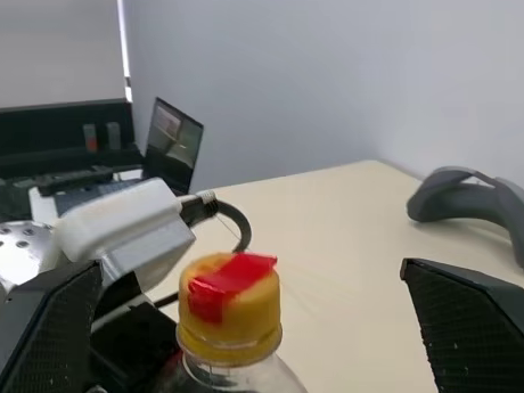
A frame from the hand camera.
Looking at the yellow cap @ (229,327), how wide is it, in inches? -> 1.1 in.
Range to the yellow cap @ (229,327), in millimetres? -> 120 mm.
